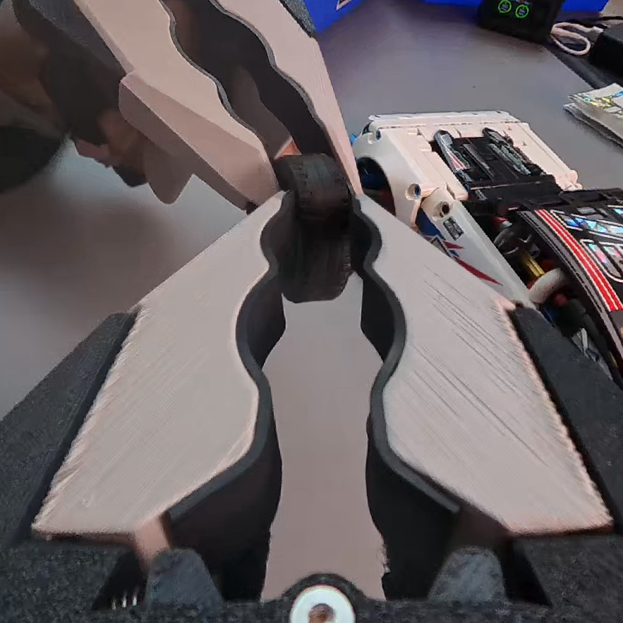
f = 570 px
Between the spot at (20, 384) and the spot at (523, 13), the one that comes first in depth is the spot at (20, 384).
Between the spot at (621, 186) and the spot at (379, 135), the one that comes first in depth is the spot at (379, 135).
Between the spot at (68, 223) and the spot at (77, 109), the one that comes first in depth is the spot at (77, 109).
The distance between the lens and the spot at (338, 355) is 0.261 metres.
